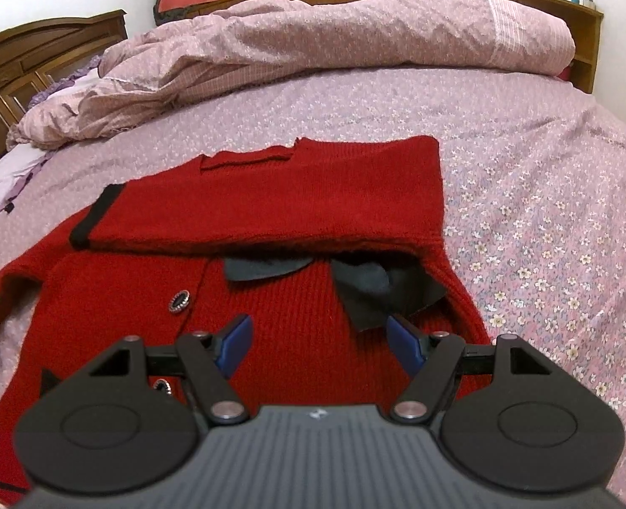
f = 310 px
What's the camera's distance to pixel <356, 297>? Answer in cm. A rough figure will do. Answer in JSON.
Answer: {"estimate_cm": 20}
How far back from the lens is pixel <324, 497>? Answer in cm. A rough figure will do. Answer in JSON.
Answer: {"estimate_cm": 4}
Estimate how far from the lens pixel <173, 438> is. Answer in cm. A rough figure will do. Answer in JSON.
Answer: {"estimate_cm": 5}
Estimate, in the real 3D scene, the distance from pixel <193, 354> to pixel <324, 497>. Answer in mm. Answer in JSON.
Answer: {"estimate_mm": 57}
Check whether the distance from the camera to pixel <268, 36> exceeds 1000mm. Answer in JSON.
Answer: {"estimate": false}
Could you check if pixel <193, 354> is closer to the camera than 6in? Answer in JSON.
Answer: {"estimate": true}
